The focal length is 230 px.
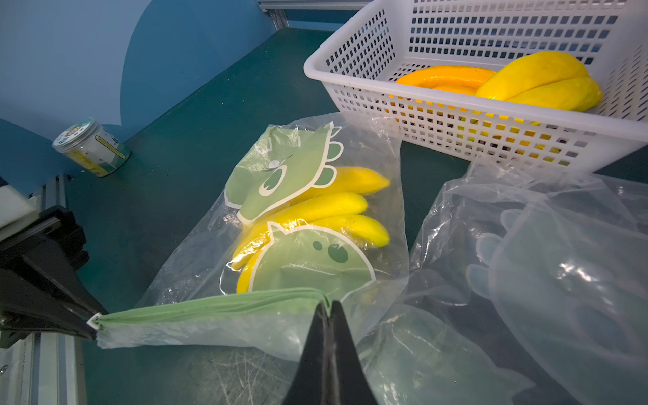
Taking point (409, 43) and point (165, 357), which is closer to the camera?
point (165, 357)

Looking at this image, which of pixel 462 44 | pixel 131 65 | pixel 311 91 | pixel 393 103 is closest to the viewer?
pixel 393 103

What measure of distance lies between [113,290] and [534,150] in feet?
1.74

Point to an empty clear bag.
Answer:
(526, 280)

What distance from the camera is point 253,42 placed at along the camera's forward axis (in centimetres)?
75.6

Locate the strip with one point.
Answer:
(210, 302)

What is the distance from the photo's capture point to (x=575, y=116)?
16.8 cm

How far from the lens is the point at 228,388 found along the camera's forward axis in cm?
21.3

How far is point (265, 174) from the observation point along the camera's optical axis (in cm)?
28.8

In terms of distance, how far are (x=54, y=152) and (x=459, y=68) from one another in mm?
883

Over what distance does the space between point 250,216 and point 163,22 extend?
648 mm

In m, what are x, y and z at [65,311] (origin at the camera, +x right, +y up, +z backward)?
(-0.211, -0.089, -0.186)

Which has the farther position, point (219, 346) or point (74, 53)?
point (74, 53)

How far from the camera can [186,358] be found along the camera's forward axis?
0.782 feet

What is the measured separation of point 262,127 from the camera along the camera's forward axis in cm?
46.1

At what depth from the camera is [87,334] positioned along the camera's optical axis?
7.49 inches

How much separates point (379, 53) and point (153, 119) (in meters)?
0.63

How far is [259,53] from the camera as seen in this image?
719 millimetres

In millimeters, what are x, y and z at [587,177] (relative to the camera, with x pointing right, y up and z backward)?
(236, 14, -202)
